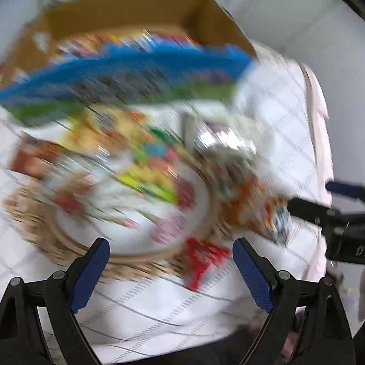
Q1. distance from camera to the spot at (225, 91)? I need it in millimetres.
A1. 236 millimeters

Q2. distance from the silvery packet at (222, 140) to the red packet at (203, 258)? I need it in millimetres.
A2. 161 millimeters

Q3. Is it the case that the orange snack box at (258, 207) lies farther from the camera than the red packet at (203, 258)? Reply YES or NO.
A3. YES

Q4. So how far away from us is the spot at (246, 183) in this picture? I need it in millimetres.
A4. 232 millimeters

Q5. Distance of the spot at (238, 234) from the lens? I need it in millimetres.
A5. 211 millimeters

Q6. How far is the silvery packet at (222, 140) from me, looking through this camera? I need it in millimetres.
A6. 237 millimeters

Q7. The spot at (40, 196): more than 100 millimeters from the lens or not? Reply YES or NO.
A7. YES

Q8. distance from camera to the spot at (48, 73)? I need it in millimetres.
A8. 113 millimeters

